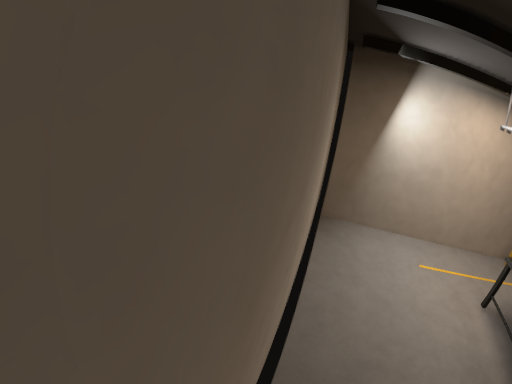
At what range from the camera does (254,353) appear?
74.0 centimetres

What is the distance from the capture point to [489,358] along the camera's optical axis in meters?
1.78

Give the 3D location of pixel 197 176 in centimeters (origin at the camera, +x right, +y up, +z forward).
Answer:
(-3.1, 0.8, 13.5)

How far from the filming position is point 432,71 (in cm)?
328.6

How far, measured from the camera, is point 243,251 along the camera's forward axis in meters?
0.27

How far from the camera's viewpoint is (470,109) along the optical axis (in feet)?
10.63

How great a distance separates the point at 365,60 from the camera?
11.868ft

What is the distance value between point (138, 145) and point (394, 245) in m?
4.74

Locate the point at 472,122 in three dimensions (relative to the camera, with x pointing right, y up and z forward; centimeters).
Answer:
(366.7, 117.7, 329.8)

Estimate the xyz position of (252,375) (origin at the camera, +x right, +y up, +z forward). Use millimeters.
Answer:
(-16, -835, 999)

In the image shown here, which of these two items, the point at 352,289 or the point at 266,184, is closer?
the point at 266,184

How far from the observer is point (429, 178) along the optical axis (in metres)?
3.90

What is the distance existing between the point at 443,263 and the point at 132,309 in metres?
4.93

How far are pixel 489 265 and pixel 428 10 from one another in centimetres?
484.4

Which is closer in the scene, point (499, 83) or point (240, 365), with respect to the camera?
point (240, 365)

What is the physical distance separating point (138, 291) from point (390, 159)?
461.4cm

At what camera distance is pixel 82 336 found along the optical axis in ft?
0.23

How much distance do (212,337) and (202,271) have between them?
109mm

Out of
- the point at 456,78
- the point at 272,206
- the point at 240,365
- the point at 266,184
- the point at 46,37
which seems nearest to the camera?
the point at 46,37

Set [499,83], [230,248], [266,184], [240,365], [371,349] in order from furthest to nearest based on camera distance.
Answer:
[499,83] > [371,349] > [240,365] > [266,184] > [230,248]

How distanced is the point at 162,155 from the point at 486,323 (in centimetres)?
426.7

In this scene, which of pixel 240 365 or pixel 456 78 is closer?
pixel 240 365

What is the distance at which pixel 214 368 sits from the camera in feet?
0.90
